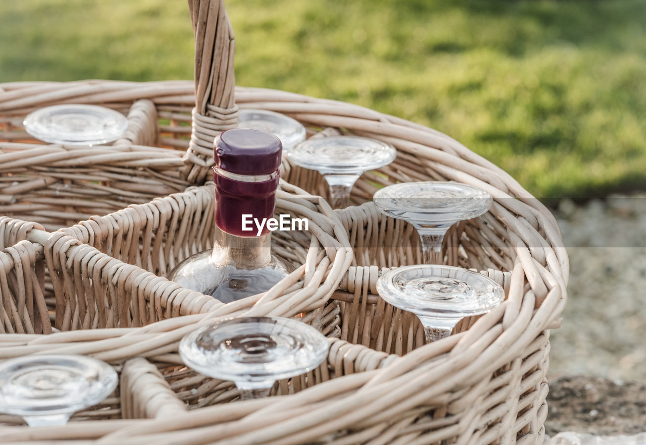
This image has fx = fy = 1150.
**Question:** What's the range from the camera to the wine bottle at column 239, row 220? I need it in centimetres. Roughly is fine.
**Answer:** around 60 cm

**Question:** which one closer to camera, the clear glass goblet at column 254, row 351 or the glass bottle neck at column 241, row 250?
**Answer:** the clear glass goblet

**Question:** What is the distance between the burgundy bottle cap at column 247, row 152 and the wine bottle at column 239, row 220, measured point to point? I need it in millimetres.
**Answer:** around 40 mm

